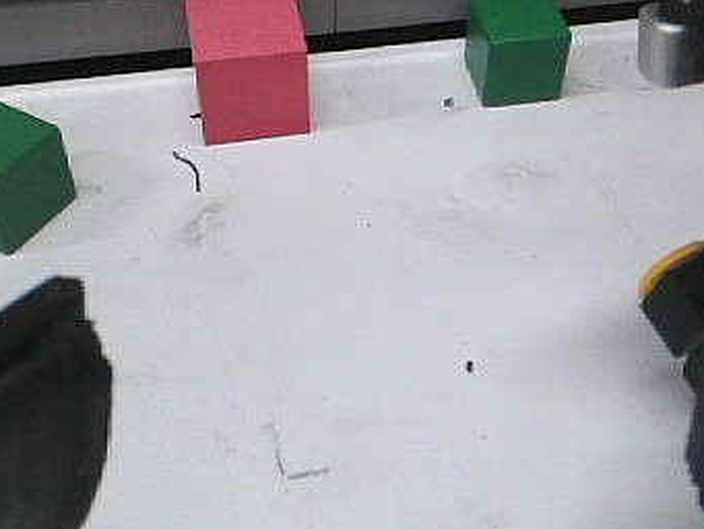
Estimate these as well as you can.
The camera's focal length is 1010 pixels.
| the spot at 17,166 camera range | 48.7 cm |
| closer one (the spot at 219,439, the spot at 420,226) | the spot at 219,439 |
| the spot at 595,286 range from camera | 49.7 cm |
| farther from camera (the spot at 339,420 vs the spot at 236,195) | the spot at 236,195 |
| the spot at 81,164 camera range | 55.3 cm |
